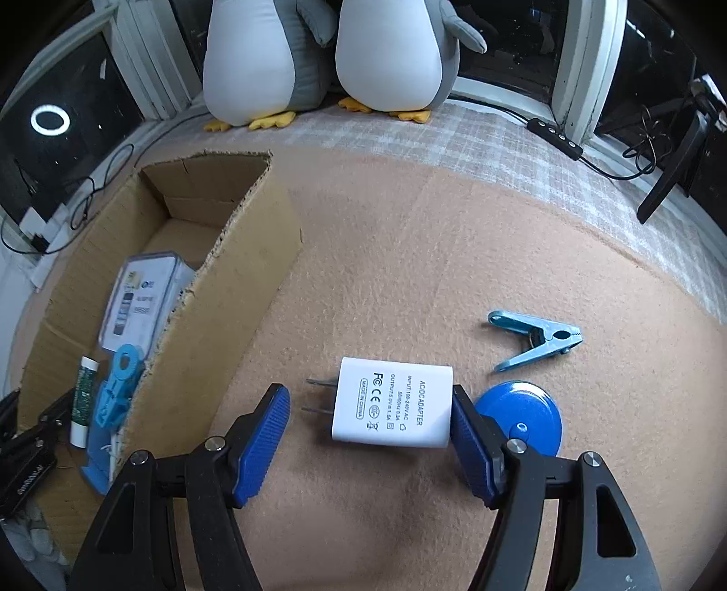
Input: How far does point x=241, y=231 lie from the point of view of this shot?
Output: 4.0 inches
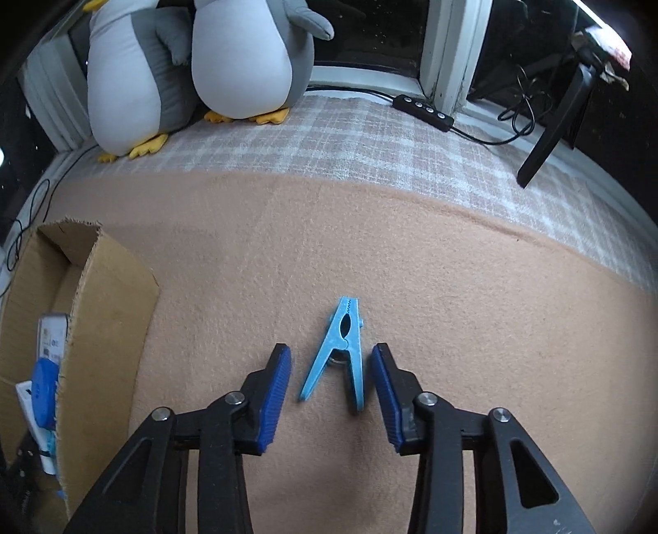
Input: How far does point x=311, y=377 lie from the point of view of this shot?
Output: 4.6 inches
